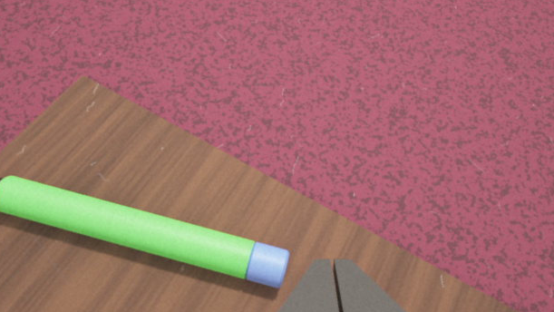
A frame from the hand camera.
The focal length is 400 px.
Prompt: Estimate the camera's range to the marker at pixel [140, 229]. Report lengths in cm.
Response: about 15.7 cm

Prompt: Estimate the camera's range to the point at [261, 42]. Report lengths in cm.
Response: about 23.2 cm

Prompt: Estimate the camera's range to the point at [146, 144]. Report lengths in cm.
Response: about 19.2 cm

